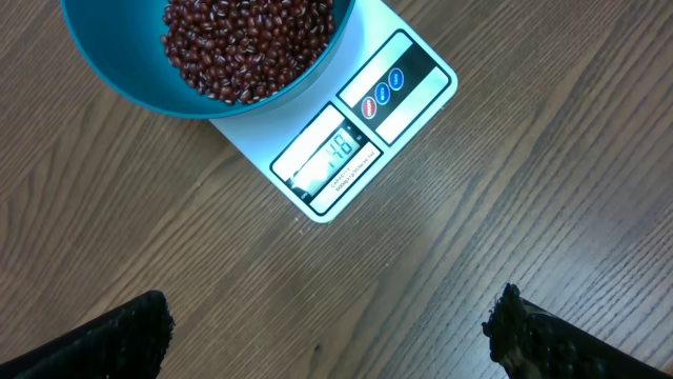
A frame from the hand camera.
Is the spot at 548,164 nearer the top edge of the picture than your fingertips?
yes
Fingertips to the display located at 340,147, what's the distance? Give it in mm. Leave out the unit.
172
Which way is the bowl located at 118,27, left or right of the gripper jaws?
left
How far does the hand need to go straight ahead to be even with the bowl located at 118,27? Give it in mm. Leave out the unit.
168
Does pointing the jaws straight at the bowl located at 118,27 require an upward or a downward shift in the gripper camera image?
up
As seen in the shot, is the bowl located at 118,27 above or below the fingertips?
above
